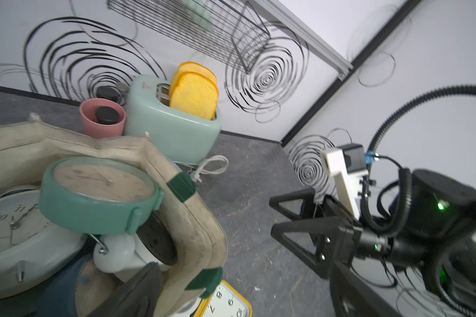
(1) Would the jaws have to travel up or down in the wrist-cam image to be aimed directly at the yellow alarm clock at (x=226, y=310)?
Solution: down
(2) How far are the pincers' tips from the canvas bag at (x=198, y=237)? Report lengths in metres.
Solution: about 0.240 m
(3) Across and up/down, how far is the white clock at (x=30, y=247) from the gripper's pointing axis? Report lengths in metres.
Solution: 0.238 m to the left; 0.079 m down
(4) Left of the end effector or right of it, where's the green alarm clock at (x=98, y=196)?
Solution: left
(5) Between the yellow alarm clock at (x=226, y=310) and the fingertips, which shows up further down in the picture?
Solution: the yellow alarm clock at (x=226, y=310)
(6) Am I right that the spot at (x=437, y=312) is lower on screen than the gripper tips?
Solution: yes
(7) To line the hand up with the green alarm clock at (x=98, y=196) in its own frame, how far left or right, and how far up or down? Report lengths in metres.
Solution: 0.169 m to the left; 0.038 m down
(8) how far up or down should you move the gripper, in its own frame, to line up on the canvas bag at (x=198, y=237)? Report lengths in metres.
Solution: 0.156 m down
